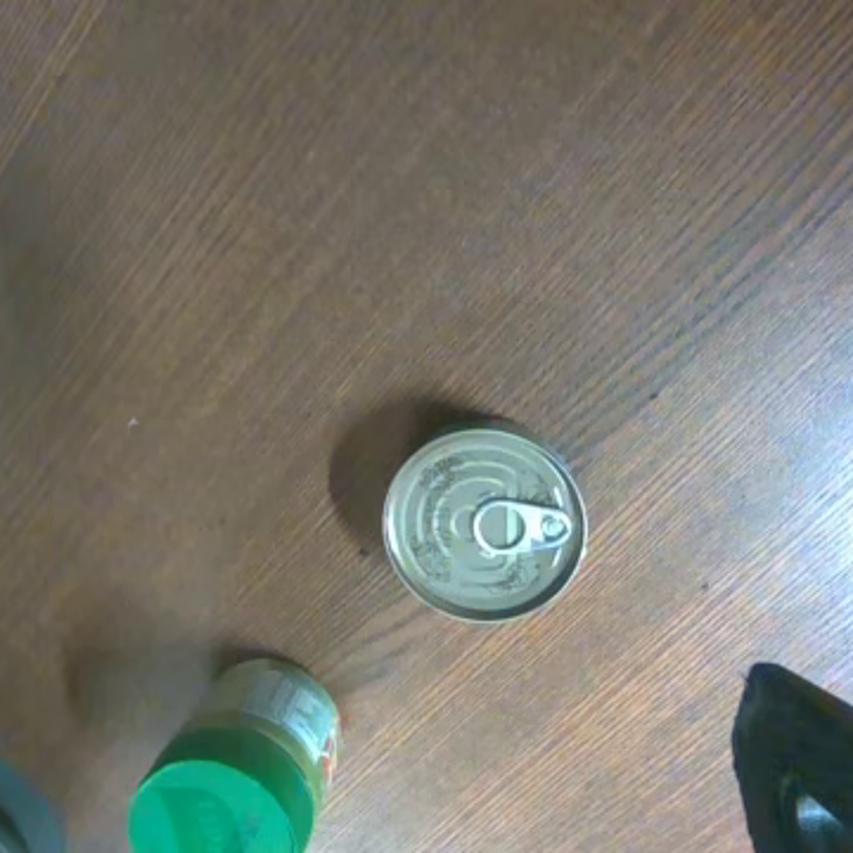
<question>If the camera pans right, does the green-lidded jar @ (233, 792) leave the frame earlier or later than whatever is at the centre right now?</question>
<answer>earlier</answer>
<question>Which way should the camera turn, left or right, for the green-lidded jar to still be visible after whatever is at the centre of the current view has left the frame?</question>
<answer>left</answer>
